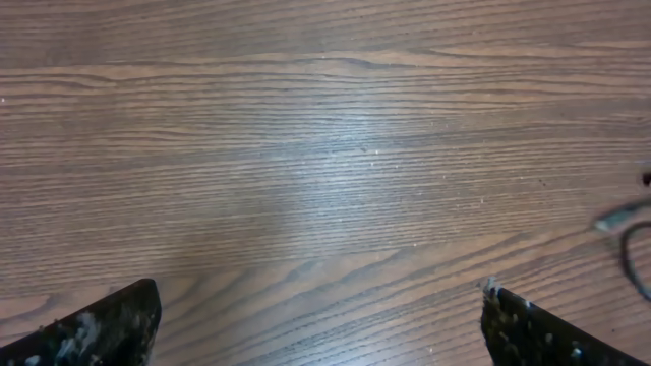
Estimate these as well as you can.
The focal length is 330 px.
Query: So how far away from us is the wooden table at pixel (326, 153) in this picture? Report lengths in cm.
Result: Approx. 26.1 centimetres.
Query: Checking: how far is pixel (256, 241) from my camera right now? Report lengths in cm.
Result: Approx. 24.9 centimetres.
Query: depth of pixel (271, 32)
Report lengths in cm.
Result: Approx. 26.3 centimetres.
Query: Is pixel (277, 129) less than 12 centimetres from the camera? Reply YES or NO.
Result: NO.
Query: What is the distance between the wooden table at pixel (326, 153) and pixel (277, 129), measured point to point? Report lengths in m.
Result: Approx. 0.042 metres.
